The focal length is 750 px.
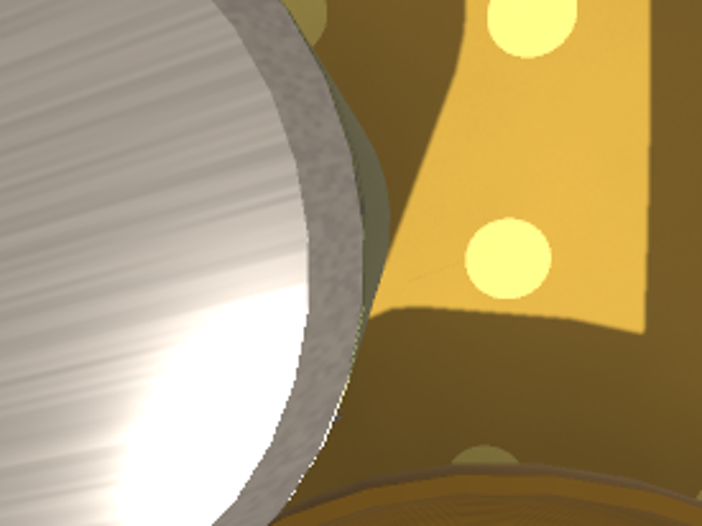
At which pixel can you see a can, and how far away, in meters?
(8, 236), 0.061 meters

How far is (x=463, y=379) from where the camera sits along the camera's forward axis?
170 mm

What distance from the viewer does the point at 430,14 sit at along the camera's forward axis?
0.164 meters

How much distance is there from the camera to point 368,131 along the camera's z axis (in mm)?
167

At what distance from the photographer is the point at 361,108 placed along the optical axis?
6.56 inches

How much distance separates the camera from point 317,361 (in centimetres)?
6.1

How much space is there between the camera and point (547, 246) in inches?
6.56

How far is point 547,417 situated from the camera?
170 mm
